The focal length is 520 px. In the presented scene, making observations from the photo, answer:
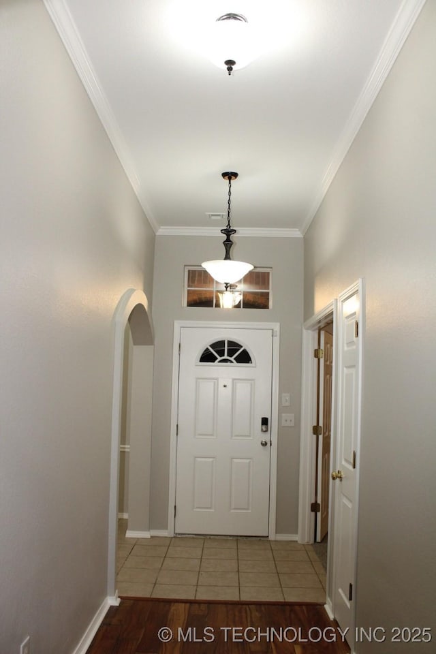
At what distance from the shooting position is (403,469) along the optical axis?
2.01 m

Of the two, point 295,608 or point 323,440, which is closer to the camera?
point 295,608

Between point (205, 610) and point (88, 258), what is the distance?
2.37m

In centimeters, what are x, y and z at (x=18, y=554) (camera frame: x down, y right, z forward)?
(82, -72, 188)

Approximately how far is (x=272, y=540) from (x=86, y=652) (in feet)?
8.17

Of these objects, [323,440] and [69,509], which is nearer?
[69,509]

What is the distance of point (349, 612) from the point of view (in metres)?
2.86

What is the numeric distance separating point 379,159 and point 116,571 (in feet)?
10.6

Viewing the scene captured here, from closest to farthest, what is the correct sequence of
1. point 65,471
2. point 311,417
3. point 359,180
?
point 65,471
point 359,180
point 311,417

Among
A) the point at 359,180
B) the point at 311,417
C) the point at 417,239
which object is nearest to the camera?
the point at 417,239

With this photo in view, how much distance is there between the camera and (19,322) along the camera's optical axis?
183 cm

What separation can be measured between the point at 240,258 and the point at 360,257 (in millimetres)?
2441

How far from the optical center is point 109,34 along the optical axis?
2.25m

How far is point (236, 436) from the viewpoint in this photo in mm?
5082

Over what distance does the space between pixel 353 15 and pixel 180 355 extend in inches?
138

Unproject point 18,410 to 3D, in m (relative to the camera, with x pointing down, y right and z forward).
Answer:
(0.30, -0.70, 1.85)

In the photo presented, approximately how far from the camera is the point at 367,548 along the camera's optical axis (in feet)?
8.21

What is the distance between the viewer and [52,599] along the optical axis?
7.45 ft

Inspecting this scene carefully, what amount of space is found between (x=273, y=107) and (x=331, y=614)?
306 centimetres

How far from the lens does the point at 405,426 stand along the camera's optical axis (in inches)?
79.0

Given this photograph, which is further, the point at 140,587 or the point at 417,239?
the point at 140,587

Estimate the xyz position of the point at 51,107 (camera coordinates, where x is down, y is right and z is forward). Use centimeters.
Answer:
(-87, -66, 208)

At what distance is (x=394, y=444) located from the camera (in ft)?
7.00
